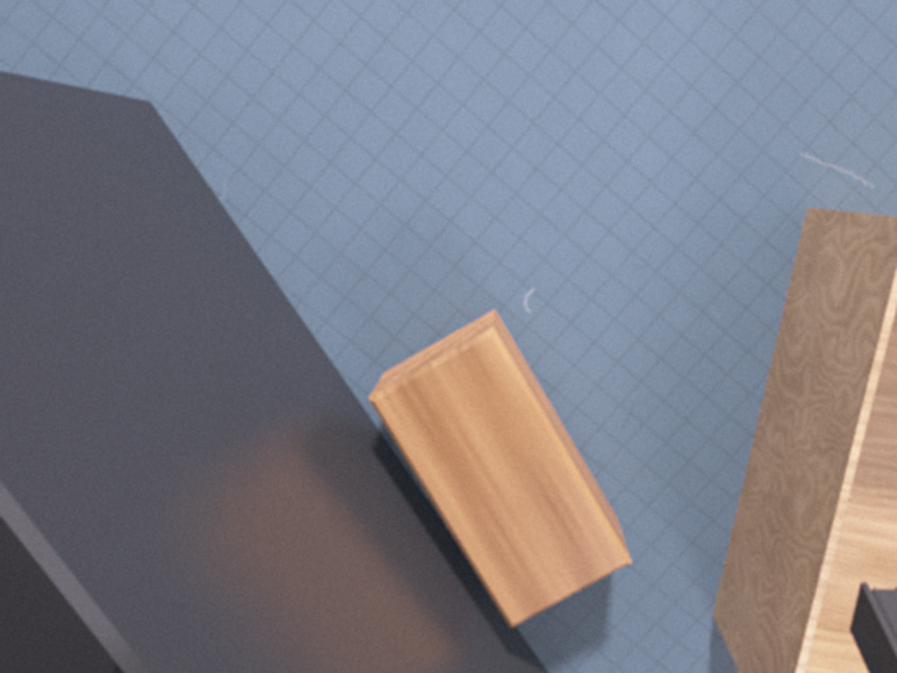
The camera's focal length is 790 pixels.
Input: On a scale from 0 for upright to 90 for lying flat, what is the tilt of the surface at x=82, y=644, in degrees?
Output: 90
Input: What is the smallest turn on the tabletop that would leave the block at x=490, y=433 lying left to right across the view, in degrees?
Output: 59
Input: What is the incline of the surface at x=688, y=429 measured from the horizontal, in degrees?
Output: 0
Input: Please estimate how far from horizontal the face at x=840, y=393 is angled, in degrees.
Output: 90
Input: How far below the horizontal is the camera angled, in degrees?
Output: 77
